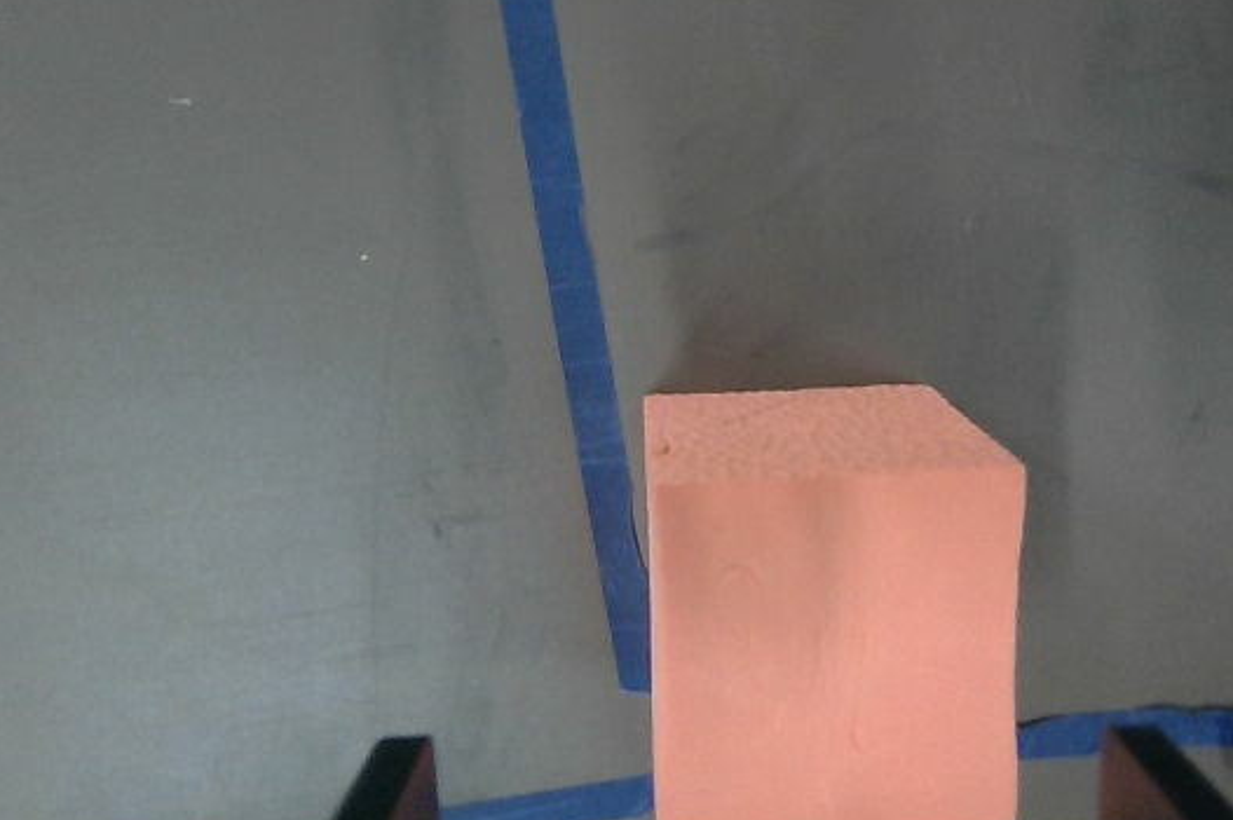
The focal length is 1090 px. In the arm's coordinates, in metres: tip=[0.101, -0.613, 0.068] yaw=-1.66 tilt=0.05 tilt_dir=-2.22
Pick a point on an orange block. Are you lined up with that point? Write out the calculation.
Orange block: pixel (835, 617)
Spot straight below the gripper: (751, 714)
Offset right in the image ≈ 0.014 m
Offset up in the image ≈ 0.016 m
Image right, in the arm's axes = (cos(yaw), sin(yaw)) = (cos(-1.66), sin(-1.66)) = (-0.089, -0.996)
Image up, in the arm's axes = (-sin(yaw), cos(yaw)) = (0.996, -0.089)
Move = offset right × image right + offset up × image up = 0.014 × (-0.089, -0.996) + 0.016 × (0.996, -0.089) = (0.015, -0.015) m
New position = tip + move = (0.101, -0.613) + (0.015, -0.015) = (0.116, -0.628) m
Distance to move = √(0.015² + (-0.015)²) = 0.021 m
Lined up (within 0.02 m)? 0.021 ≥ 0.02, so no
